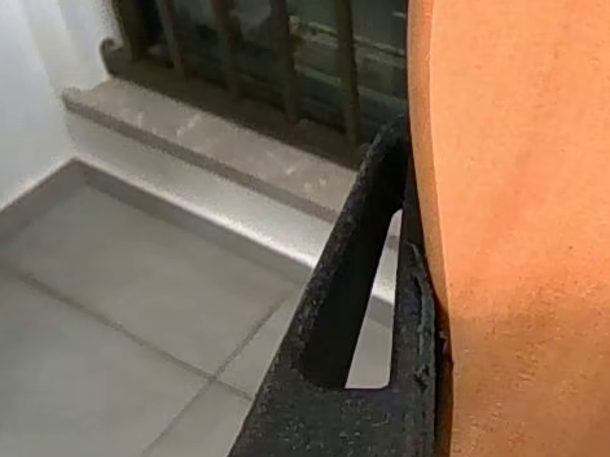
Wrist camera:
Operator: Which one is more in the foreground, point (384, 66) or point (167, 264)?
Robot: point (384, 66)
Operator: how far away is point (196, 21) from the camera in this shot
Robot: 1.52 m
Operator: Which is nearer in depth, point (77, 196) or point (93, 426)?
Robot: point (93, 426)
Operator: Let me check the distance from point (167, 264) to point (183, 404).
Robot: 0.32 m
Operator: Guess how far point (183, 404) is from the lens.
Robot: 1.50 m
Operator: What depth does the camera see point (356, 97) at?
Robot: 1.35 m
